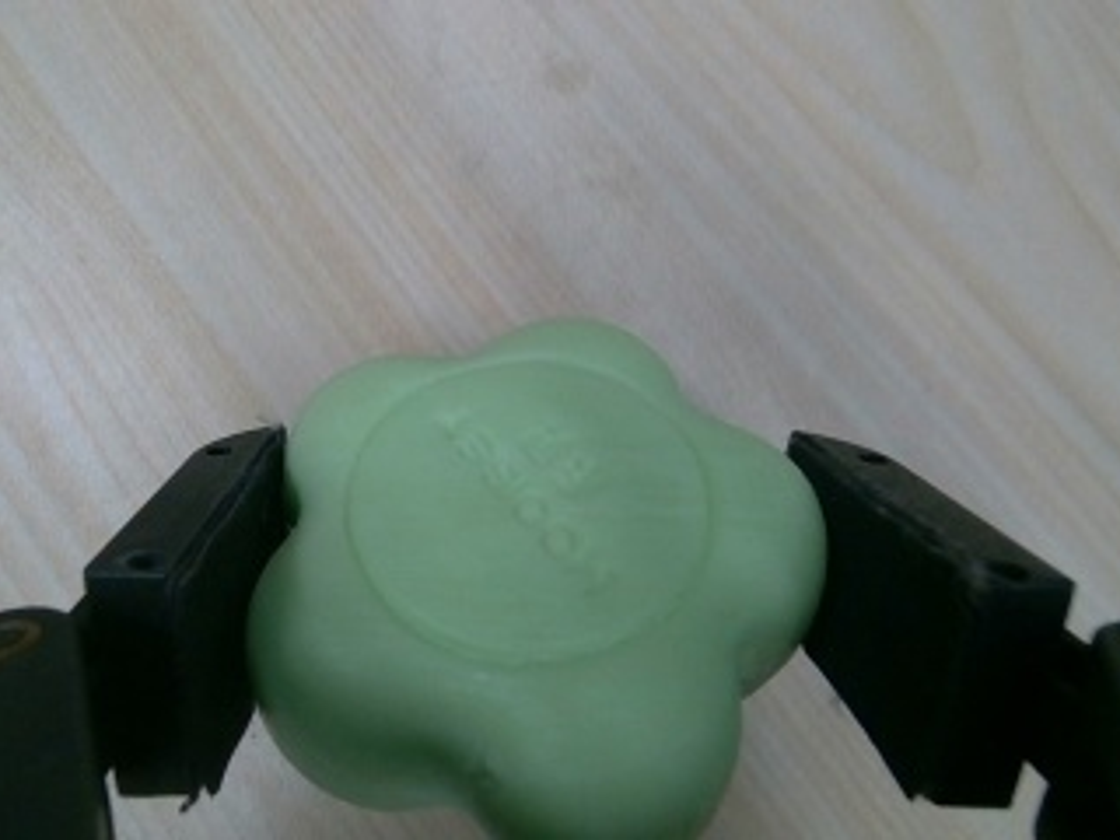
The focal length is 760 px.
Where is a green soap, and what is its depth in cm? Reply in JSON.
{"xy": [537, 589], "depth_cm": 6.8}
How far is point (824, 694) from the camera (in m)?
0.137
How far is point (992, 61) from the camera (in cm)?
14.5
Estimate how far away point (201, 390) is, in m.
0.137
